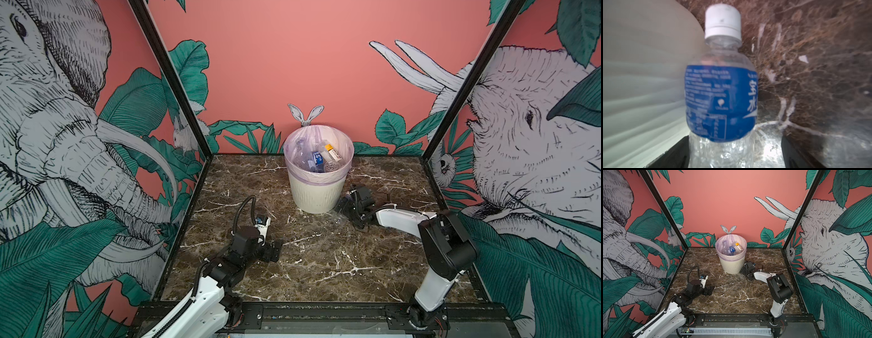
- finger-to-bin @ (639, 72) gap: 92 millimeters
